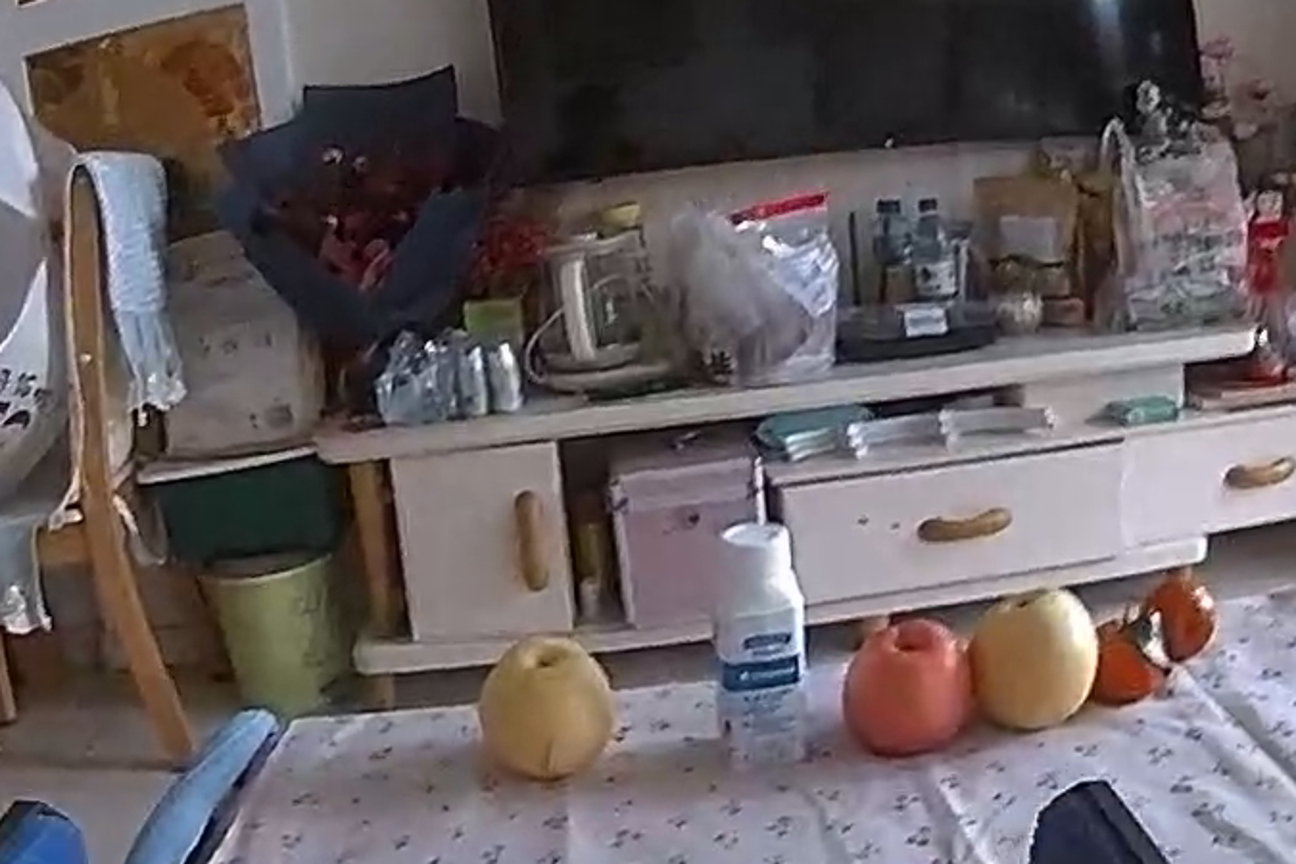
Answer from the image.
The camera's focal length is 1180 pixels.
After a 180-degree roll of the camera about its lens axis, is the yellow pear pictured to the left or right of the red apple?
right
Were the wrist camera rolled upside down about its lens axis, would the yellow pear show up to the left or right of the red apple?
right
